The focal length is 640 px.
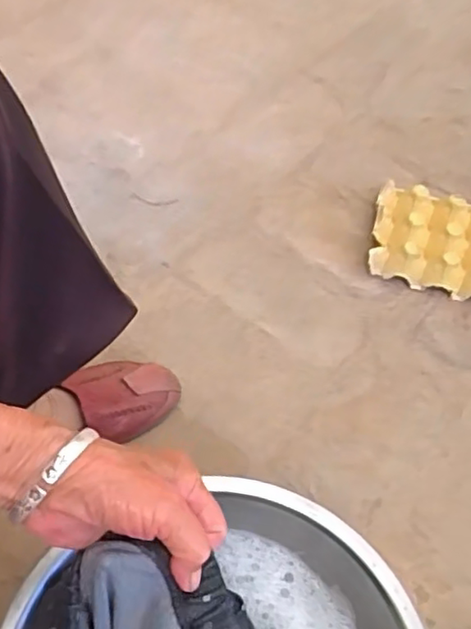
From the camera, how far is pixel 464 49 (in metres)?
1.101

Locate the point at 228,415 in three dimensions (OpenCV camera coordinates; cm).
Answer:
(-0.8, 11.4, 70.1)

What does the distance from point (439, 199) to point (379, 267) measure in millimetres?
133

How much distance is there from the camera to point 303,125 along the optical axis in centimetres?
96.0

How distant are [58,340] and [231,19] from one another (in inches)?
30.04

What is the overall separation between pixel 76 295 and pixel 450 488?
451 millimetres

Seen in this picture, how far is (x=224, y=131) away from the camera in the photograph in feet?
3.096

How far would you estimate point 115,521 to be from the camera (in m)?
0.304

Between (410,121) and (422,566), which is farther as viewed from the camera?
(410,121)

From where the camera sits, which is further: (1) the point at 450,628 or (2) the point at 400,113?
(2) the point at 400,113

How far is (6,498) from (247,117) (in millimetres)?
766

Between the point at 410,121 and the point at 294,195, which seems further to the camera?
the point at 410,121

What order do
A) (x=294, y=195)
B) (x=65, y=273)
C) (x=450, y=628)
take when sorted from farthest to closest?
1. (x=294, y=195)
2. (x=450, y=628)
3. (x=65, y=273)

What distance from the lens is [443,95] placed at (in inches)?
39.87

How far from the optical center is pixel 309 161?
3.000ft

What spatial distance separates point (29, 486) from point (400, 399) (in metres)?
0.525

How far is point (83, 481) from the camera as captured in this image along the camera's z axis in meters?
0.301

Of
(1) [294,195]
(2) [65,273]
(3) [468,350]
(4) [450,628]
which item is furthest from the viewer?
(1) [294,195]

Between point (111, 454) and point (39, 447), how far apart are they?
36 mm

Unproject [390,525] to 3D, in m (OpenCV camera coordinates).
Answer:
(0.163, 0.224, 0.655)

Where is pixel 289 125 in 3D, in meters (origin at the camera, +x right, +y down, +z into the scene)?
(0.075, -0.265, 0.959)

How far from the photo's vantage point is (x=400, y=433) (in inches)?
27.94

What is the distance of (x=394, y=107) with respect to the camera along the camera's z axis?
1.006m
